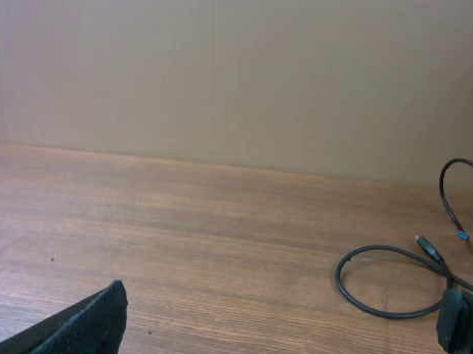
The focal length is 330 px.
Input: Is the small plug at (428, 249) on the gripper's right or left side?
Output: Right.
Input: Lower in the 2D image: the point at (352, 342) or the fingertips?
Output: The point at (352, 342).
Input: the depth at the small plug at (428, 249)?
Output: 41.5 cm.
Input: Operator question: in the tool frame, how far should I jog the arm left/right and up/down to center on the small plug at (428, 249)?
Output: 17.5 cm to the right / 17.6 cm down.
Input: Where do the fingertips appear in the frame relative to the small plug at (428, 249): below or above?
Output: Below.
